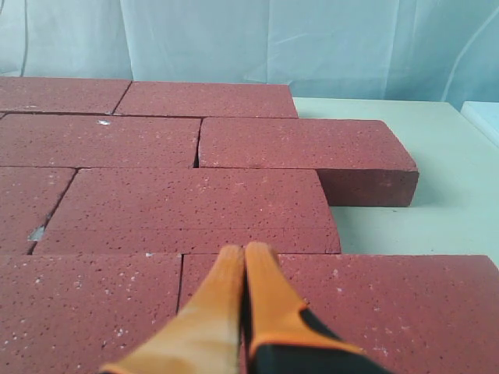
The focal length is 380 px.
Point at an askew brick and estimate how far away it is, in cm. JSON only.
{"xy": [172, 99], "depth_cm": 53.9}
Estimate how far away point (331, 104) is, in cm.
66.7
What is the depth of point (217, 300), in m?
0.083
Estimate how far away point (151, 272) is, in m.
0.276
